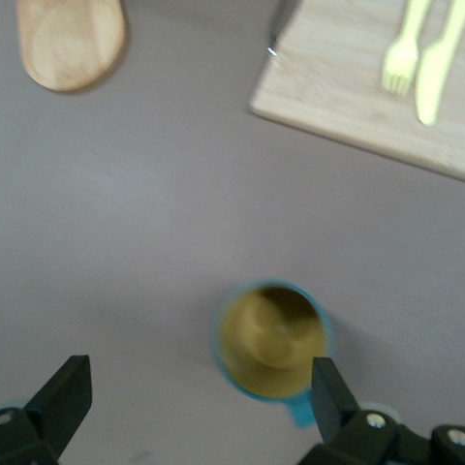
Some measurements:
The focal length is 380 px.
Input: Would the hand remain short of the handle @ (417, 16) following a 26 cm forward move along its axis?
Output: no
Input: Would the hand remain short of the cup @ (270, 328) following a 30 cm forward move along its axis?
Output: no
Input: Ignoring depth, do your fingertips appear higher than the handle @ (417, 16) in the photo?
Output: no
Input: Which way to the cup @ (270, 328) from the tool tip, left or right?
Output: right
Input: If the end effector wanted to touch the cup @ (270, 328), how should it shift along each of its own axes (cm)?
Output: 5.3 cm right, then 4.0 cm down, then 18.3 cm forward
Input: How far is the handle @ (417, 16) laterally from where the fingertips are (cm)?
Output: 19.1 cm right
